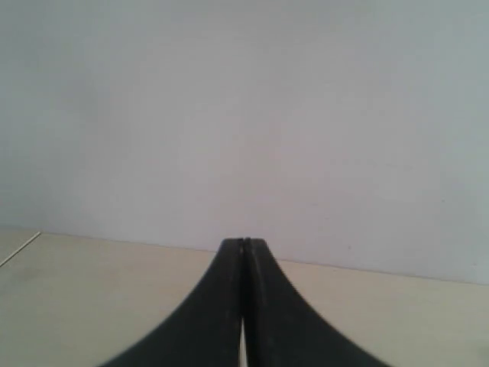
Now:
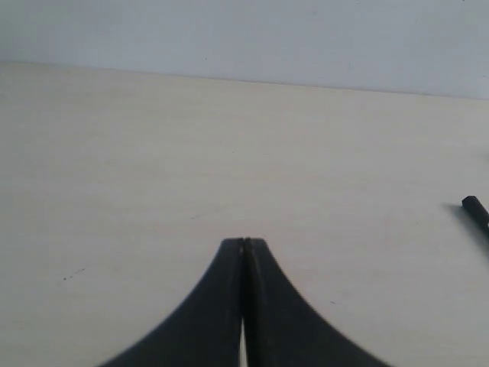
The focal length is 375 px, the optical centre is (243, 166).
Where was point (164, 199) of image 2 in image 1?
out of view
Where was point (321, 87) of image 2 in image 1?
[325, 268]
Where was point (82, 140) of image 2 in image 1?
[107, 323]
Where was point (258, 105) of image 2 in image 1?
hidden
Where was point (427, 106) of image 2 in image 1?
[426, 294]
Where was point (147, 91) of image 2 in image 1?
[168, 268]
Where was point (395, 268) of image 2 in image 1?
out of view
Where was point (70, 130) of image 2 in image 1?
[98, 311]
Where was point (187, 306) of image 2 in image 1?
on the gripper
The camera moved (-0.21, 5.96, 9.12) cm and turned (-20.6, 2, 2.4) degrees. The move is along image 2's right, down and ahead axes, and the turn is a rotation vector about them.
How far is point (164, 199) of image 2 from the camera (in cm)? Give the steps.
Match in image 1: out of view, so can't triangulate
Estimated depth ≈ 39.5 cm
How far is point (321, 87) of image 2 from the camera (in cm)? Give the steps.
Match in image 1: (325, 268)
Lens distortion: small
Without the rotation = (325, 268) rotated by (20.6, -2, -2.4) degrees = (310, 127)
Parallax in y = 127 − 87 = 40 px
Pixels from centre = 127 − 166 = -39 px
Depth = (focal length × move down − pixels from centre × move ahead) / parallax = (375 × 5.96 − (-39) × 9.12) / 40 = (2235 − (-355.68)) / 40 = 2590.68 / 40 = 64.8 cm
